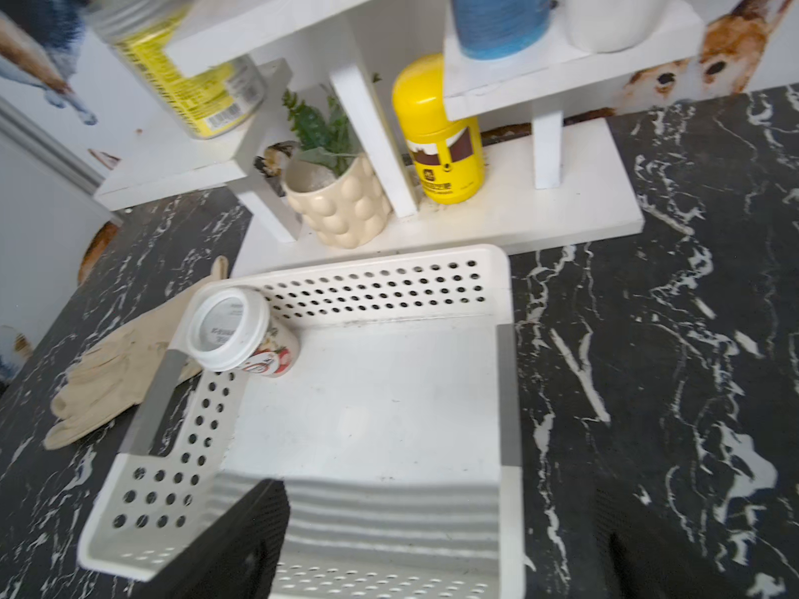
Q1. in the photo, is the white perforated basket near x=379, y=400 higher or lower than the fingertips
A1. higher

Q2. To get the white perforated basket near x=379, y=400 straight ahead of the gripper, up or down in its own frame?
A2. down

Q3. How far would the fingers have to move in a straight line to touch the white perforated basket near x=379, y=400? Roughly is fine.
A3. 22 cm

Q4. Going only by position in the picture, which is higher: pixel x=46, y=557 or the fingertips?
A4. the fingertips

